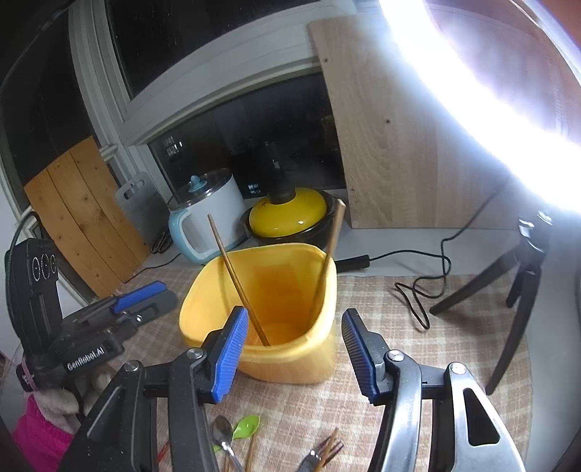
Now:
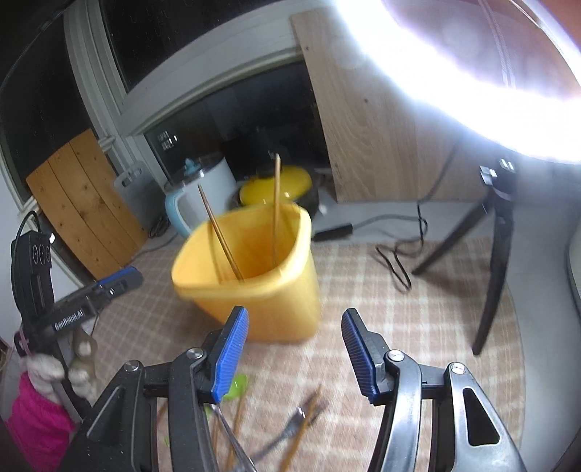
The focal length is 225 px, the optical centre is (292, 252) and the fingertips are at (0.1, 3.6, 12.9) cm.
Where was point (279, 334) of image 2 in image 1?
[293, 374]
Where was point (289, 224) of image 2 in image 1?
[309, 266]
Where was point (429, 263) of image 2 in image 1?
[448, 303]
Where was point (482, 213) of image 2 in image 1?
[512, 263]
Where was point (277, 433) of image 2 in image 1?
out of view
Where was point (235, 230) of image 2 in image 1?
[248, 267]
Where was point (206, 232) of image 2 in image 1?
[216, 267]
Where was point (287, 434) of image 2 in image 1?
out of view
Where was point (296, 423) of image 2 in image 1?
[310, 463]
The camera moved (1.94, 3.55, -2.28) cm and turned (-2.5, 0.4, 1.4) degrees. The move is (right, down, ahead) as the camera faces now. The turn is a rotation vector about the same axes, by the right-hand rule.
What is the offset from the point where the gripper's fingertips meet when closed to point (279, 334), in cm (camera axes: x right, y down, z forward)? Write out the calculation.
Same point in image 1: (293, 374)
Lens distortion: too large to triangulate
Estimated depth ≈ 25.2 cm
Right of the camera ≈ -1.5 cm
Down from the camera ≈ 9.6 cm
Offset = (right, down, depth) − fingertips = (-1.5, 9.6, 25.2) − (0.1, 3.6, 12.9) = (-1.6, 6.0, 12.3) cm
Is that point where the fingertips would close? no
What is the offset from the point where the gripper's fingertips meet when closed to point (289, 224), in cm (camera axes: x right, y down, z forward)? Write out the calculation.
Same point in image 1: (309, 266)
Lens distortion: small
Corrected for the turn = (309, 266) rotated by (2.5, -0.4, -1.4) degrees = (308, 256)
Parallax in y = 256 − 224 = 32 px
Pixels from centre = 256 − 252 = 4 px
Depth = (focal length × move down − pixels from centre × move ahead) / parallax = (225 × 3.55 − 4 × (-2.28)) / 32 = (798.75 − (-9.12)) / 32 = 807.87 / 32 = 25.2 cm
Right of the camera = (x − centre x) × depth / focal length = (289 − 292) × 25.2 / 225 = -0.3 cm
Down from the camera = (y − centre y) × depth / focal length = (224 − 252) × 25.2 / 225 = -3.1 cm
Offset = (right, down, depth) − fingertips = (-0.3, -3.1, 25.2) − (0.1, 3.6, 12.9) = (-0.4, -6.7, 12.3) cm
Is that point where the fingertips would close? no
